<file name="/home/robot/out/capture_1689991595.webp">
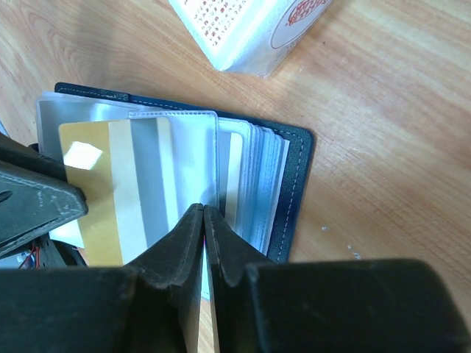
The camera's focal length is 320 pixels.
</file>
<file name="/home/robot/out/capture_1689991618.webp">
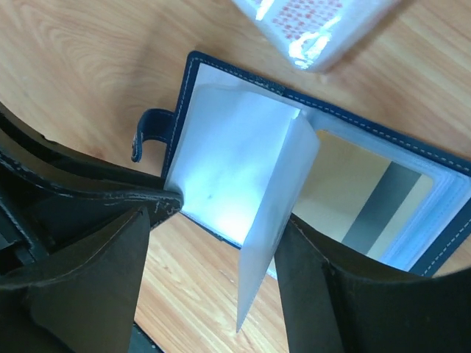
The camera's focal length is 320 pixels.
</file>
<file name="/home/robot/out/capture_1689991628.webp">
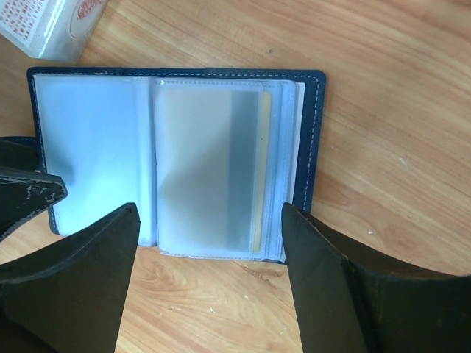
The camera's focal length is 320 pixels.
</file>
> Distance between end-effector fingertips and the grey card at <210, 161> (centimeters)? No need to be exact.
approx. 3 centimeters
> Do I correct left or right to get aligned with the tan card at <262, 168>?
right
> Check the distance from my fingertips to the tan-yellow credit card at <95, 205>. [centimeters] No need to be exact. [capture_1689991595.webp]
approx. 5 centimeters
